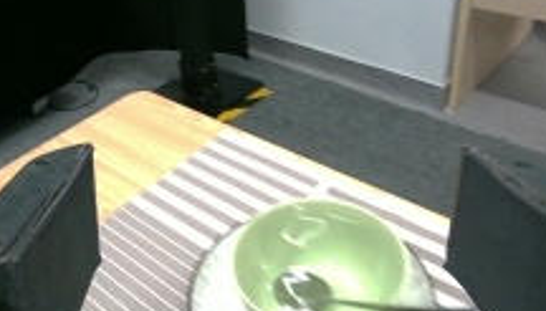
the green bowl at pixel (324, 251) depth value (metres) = 0.44
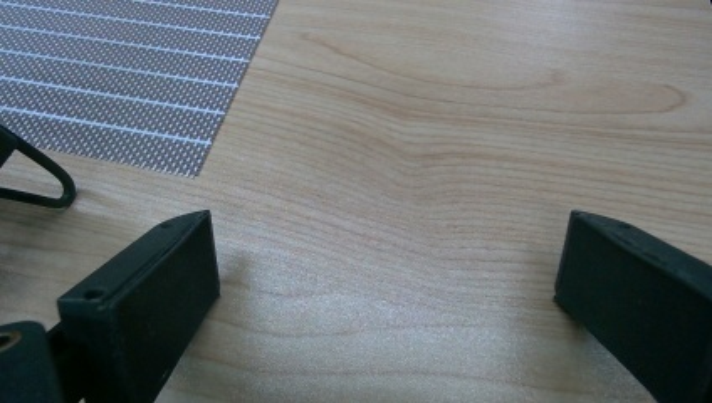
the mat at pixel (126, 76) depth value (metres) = 0.13
